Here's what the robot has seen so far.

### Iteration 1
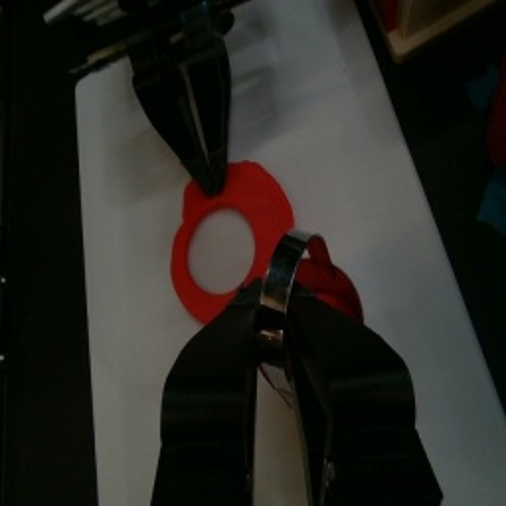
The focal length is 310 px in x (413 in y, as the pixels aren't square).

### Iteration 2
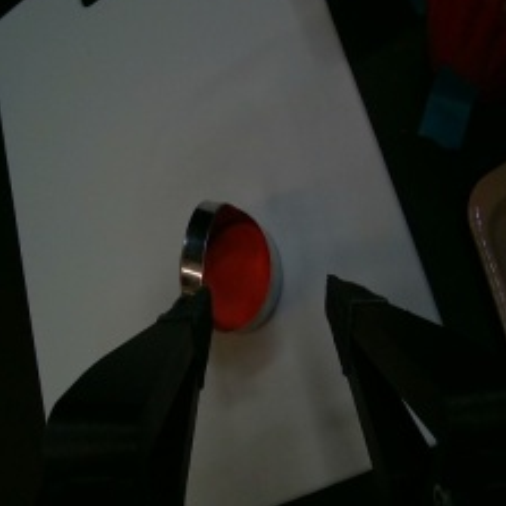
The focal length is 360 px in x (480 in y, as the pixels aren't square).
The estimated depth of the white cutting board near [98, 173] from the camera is 24.1 cm.
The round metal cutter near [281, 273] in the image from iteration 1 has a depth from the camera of 10.4 cm.
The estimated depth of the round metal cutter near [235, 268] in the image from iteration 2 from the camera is 17.3 cm.
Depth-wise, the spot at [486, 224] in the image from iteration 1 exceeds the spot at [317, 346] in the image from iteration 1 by 8.8 cm.
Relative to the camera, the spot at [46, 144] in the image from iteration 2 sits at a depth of 25.5 cm.
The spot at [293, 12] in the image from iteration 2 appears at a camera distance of 21.9 cm.
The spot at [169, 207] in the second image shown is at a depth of 22.4 cm.
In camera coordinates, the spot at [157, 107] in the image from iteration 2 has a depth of 23.5 cm.
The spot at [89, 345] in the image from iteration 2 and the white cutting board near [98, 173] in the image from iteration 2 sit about 8.7 cm from each other.
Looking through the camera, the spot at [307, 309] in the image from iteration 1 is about 10.5 cm away.
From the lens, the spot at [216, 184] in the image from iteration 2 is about 21.8 cm away.
